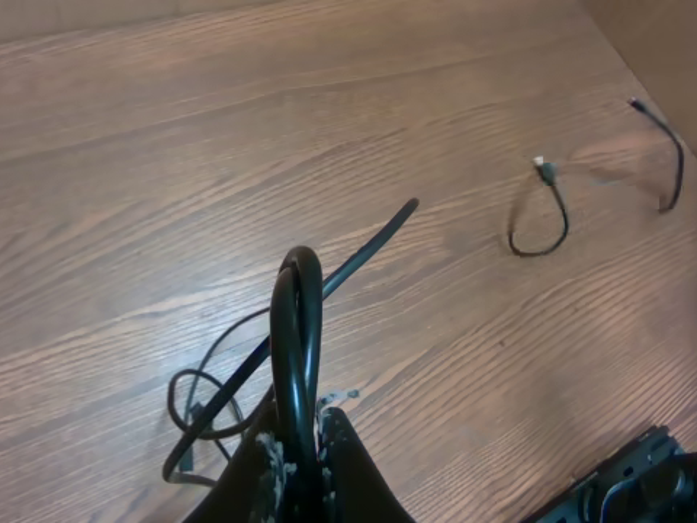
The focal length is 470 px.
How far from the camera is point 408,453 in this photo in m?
0.507

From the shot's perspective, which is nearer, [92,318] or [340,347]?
[92,318]

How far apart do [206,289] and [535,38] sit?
0.717 metres

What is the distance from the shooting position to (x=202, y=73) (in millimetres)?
603

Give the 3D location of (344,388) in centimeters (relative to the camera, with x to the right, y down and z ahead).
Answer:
(-0.5, 13.7, 51.1)

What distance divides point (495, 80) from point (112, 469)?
0.746 m

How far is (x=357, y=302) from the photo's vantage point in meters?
0.552

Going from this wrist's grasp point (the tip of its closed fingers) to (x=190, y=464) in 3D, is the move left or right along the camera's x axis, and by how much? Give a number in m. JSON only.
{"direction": "left", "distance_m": 0.142}

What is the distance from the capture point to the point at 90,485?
40.5 centimetres

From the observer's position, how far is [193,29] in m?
0.624

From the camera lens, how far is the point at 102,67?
56.1 cm

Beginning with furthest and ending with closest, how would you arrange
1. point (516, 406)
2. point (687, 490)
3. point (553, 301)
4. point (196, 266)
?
point (553, 301) → point (516, 406) → point (196, 266) → point (687, 490)

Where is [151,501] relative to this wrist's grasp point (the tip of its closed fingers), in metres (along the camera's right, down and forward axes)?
(-0.171, 0.186, 0.321)

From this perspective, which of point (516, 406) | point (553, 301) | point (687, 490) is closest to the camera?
point (687, 490)

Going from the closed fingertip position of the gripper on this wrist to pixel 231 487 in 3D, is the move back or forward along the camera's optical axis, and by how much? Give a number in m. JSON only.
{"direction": "back", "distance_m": 0.034}

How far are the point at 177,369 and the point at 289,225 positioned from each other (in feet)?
0.678

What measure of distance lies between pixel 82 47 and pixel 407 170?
444 mm

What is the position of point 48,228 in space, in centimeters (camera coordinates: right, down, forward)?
(-31.6, -3.4, 47.2)

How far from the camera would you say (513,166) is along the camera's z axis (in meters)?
0.709

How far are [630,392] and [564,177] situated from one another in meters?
0.314

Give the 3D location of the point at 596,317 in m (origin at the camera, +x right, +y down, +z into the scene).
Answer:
(0.328, 0.074, 0.652)

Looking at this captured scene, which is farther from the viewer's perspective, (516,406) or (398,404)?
(516,406)

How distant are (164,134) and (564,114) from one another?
0.620 meters

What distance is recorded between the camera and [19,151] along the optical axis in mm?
492

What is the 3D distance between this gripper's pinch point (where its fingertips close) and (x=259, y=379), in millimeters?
411

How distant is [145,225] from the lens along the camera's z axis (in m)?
0.506

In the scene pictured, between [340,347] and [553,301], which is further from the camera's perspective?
[553,301]
